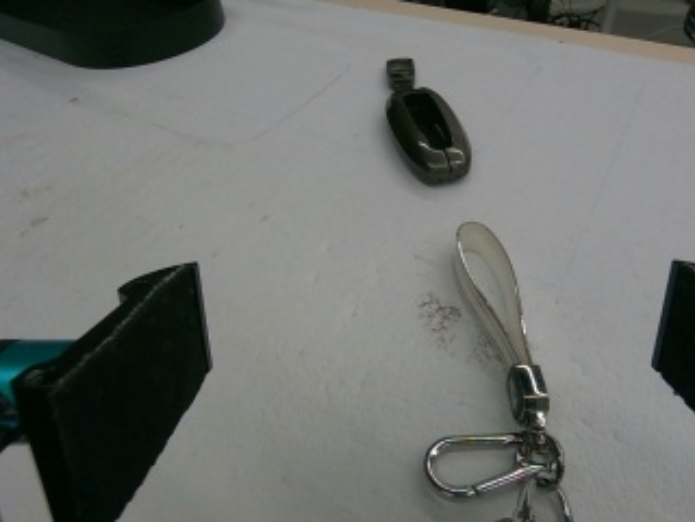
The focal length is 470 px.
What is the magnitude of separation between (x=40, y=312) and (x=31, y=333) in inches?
0.47

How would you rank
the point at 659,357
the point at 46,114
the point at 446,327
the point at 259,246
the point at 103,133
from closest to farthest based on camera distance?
the point at 659,357 → the point at 446,327 → the point at 259,246 → the point at 103,133 → the point at 46,114

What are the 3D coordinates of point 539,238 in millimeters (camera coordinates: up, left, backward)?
(11, -91, -218)

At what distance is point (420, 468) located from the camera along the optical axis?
15.2 centimetres

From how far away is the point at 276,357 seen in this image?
0.619ft

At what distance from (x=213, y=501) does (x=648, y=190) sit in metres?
0.241

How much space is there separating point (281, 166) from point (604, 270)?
0.180m

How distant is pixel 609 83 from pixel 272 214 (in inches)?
9.74

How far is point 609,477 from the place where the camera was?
0.467 ft

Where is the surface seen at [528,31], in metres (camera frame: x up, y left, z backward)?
(0.192, -0.152, -0.384)

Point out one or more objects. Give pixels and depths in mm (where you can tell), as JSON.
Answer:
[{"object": "dark glossy key fob", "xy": [426, 131], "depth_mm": 267}, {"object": "cream strap keyring", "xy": [496, 294]}]

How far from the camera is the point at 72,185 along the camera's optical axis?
0.944 ft

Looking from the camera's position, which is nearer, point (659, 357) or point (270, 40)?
point (659, 357)

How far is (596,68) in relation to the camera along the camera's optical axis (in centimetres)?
32.7

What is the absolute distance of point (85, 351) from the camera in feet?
0.212

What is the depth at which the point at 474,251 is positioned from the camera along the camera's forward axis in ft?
0.695

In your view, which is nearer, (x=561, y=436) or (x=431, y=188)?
(x=561, y=436)

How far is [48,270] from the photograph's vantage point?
9.39 inches
